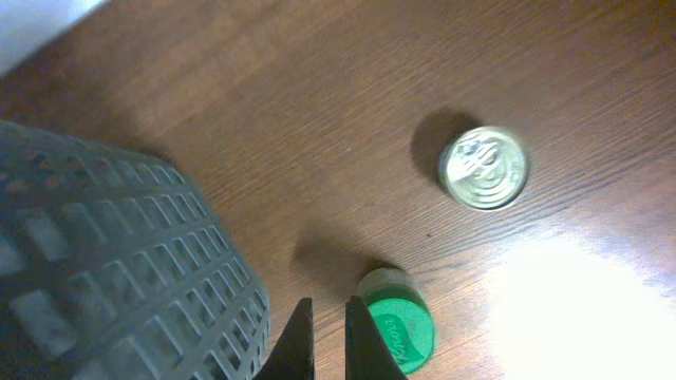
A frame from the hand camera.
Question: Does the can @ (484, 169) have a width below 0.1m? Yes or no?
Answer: yes

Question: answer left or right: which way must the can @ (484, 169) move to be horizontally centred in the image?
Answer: left

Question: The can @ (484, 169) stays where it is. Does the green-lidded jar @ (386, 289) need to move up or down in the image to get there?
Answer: up

